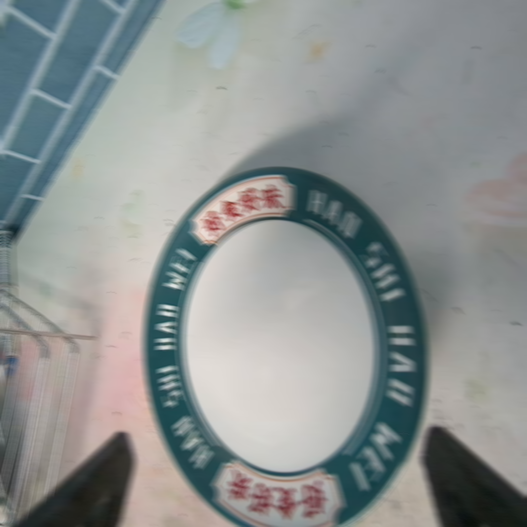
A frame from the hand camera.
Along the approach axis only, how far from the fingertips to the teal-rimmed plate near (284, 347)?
7.9 centimetres
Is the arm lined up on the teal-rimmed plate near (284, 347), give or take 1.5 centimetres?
no
